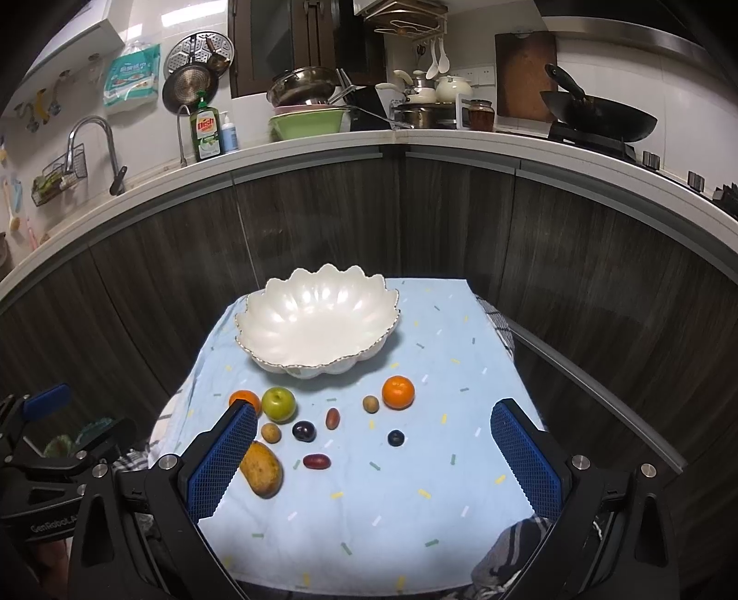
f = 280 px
Estimate how far from the lens point (337, 134) is. Give it in centimeters. Reply in plain English.
It's about 57.1 cm away.
farther from camera: point (213, 443) or point (315, 339)? Reply in plain English.
Point (315, 339) is the farther one.
Point (429, 520) to point (290, 271), how far in centimeters? Reply in plain English.
64.6 cm or so.
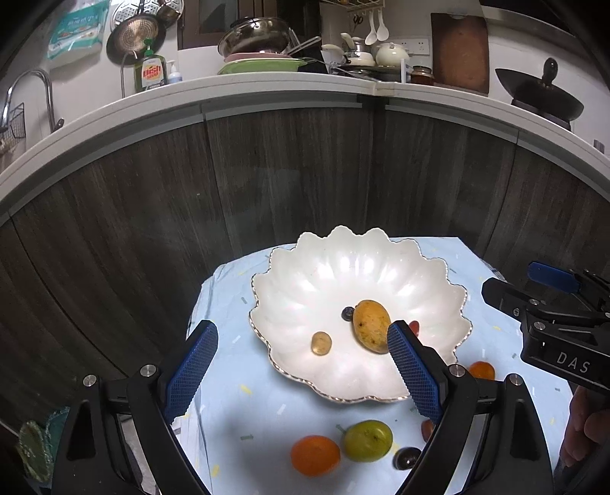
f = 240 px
Estimate how far from the lens point (289, 451) is. Give it in centimeters. Reply in plain English.
It's about 18.2 cm away.
farther from camera: point (147, 122) or point (121, 241)? Reply in plain English.
Point (121, 241) is the farther one.
Point (297, 289) to point (276, 241), how far in centimeters? Reply in plain English.
21.9 cm or so.
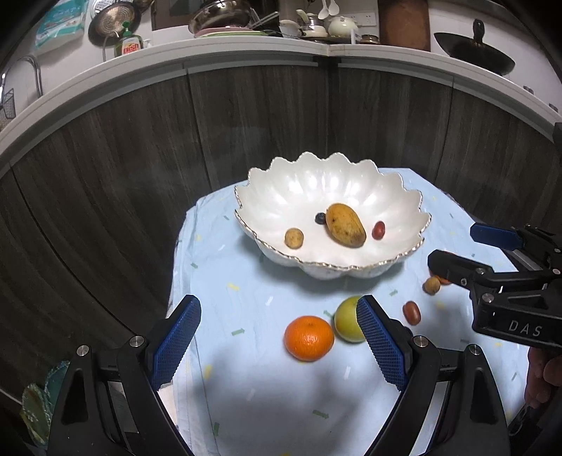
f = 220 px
Estimate how far from the lens point (249, 163) is. Give it in centimeters. Reply in plain English.
It's about 51.8 cm away.
farther from camera: point (309, 256) or point (192, 382)? Reply in plain English.
Point (309, 256) is the farther one.
Point (192, 382) to point (458, 251), how far in centimeters? Reply in plain English.
41.7 cm or so.
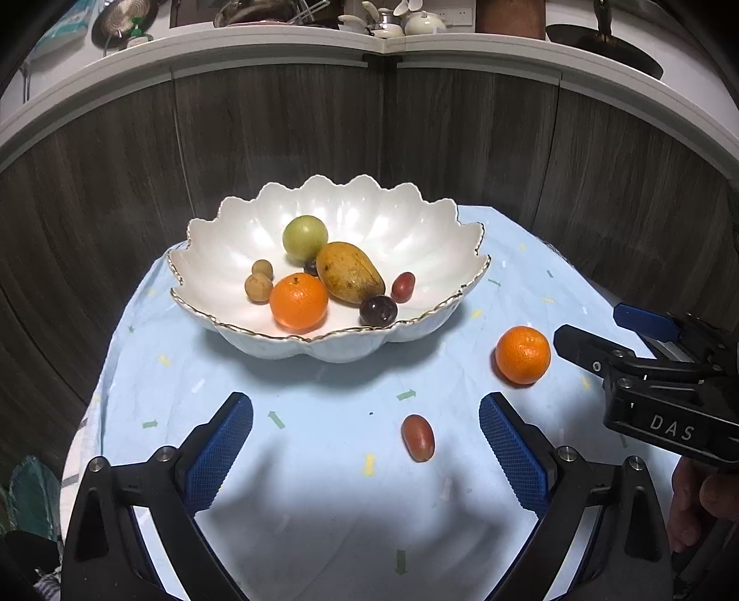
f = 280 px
Estimate how far from the lens point (463, 137) is. Give it in centimeters. Reply in plain English.
It's about 43.7 cm away.
farther from camera: point (393, 107) or point (486, 486)? Reply in plain English.
Point (393, 107) is the farther one.
Point (431, 385) to point (300, 526), how far in centimeters? Reply in plain English.
12.8 cm or so.
